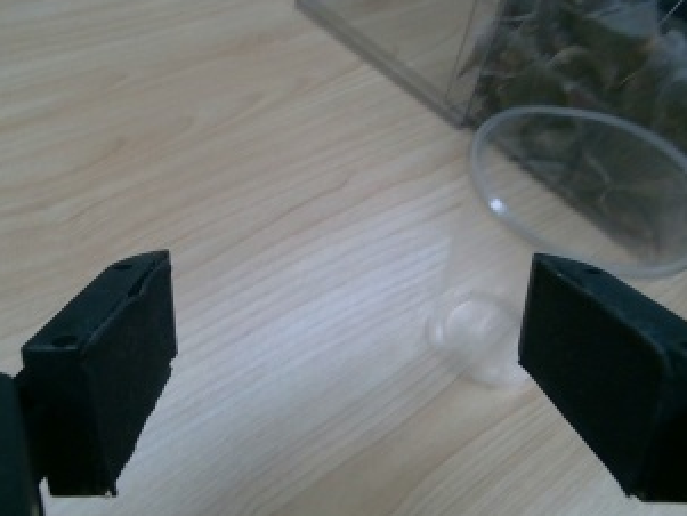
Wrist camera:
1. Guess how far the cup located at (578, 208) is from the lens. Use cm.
19.3
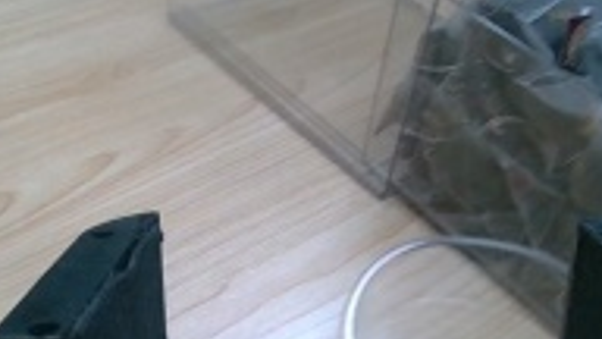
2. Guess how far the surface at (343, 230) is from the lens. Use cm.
30.1
